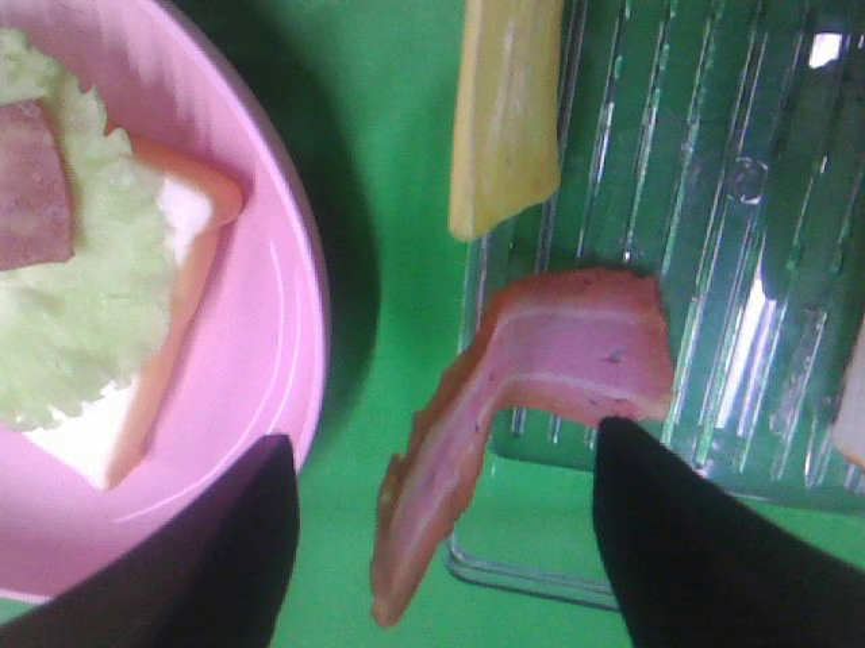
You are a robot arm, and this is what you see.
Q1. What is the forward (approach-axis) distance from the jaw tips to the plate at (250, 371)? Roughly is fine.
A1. 10 cm.

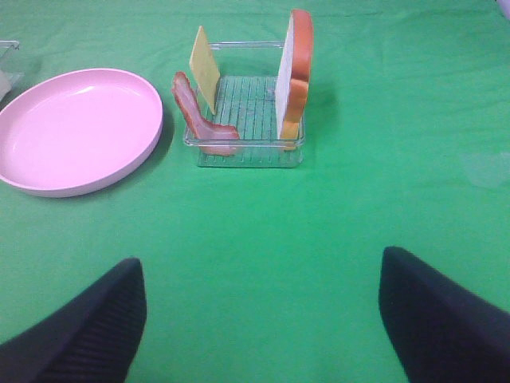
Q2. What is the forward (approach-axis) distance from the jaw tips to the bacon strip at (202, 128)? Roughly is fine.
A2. 36 cm.

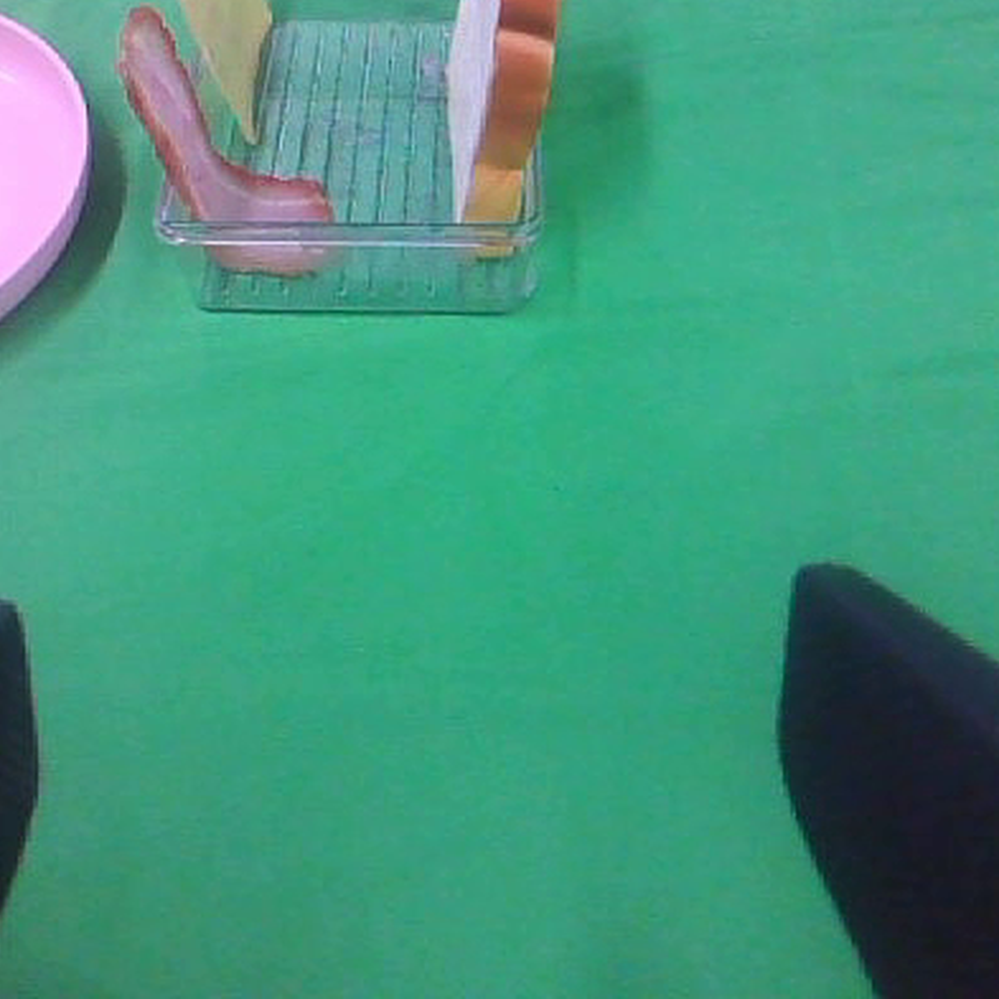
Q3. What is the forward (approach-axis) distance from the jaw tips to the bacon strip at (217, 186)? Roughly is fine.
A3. 36 cm.

